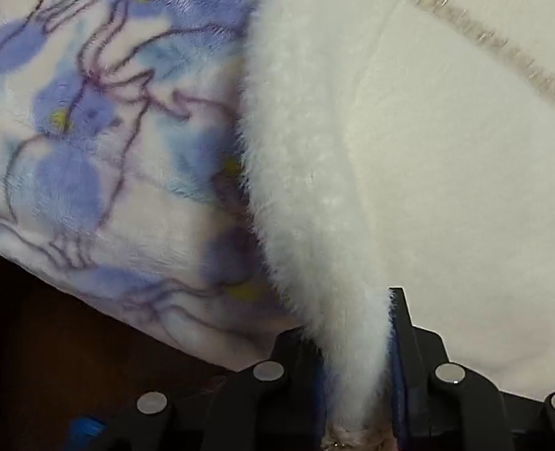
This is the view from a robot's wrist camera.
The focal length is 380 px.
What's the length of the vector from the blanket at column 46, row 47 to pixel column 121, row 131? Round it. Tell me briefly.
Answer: The 3D distance between the blanket at column 46, row 47 and pixel column 121, row 131 comes to 0.07m.
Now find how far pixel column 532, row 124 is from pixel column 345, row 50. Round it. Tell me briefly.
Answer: Measured in 3D, the distance from pixel column 345, row 50 to pixel column 532, row 124 is 0.11m.
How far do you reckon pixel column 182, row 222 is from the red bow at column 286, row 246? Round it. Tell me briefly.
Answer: This photo doesn't show any red bow.
